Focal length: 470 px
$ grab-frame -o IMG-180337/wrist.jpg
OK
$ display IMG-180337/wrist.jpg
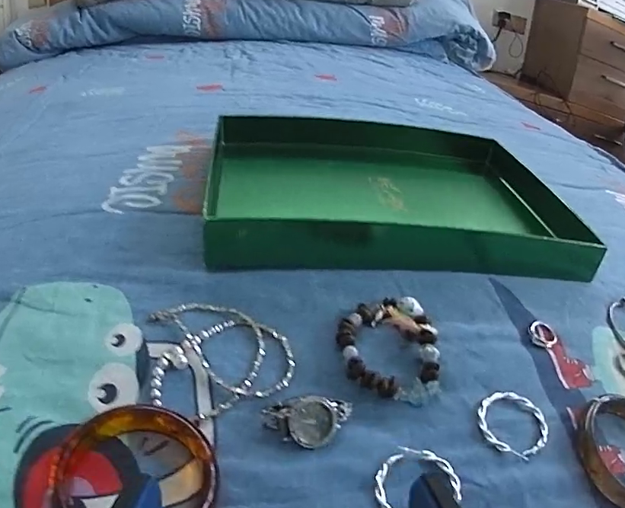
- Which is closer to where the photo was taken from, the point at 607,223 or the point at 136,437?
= point at 136,437
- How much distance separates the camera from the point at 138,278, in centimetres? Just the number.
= 27.8
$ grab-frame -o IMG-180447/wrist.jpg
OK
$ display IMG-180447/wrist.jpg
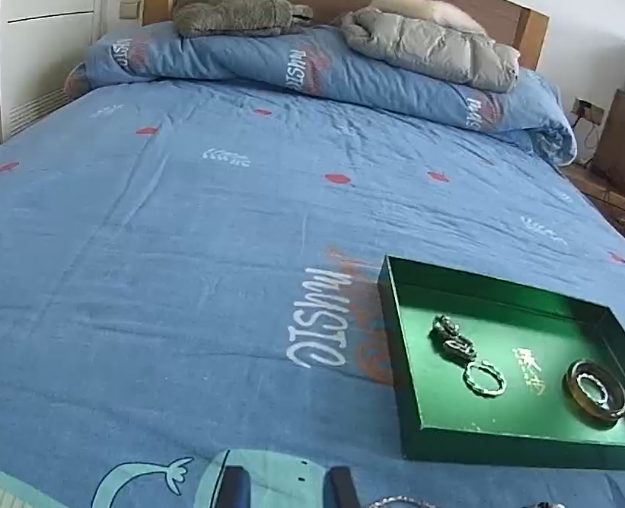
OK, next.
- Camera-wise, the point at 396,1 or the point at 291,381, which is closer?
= point at 291,381
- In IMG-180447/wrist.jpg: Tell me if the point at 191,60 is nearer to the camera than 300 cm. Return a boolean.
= true
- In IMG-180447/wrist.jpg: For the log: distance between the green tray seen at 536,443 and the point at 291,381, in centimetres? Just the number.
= 19.0
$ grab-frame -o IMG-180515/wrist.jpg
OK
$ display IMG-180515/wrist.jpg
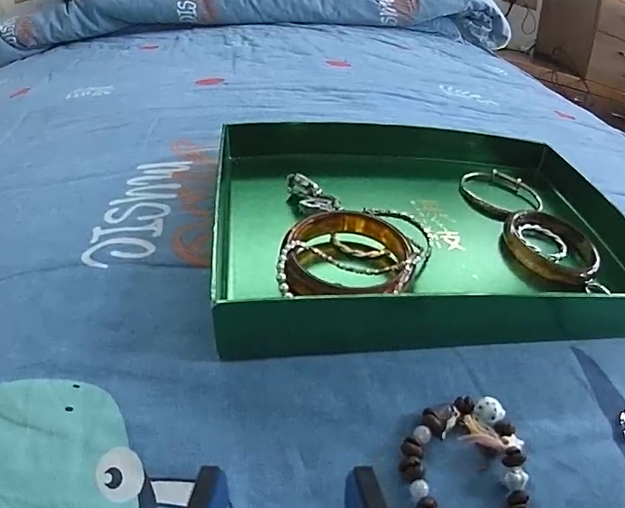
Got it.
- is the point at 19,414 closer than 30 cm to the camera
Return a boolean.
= true
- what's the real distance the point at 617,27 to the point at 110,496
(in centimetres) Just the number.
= 199.3
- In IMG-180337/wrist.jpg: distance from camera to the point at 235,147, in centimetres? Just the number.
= 45.7
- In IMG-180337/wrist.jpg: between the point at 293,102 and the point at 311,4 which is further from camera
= point at 311,4
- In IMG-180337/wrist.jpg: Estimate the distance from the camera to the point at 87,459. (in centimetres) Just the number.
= 17.8
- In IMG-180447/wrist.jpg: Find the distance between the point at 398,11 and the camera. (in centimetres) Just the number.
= 135.2
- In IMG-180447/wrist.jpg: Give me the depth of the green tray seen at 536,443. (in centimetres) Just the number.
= 28.8
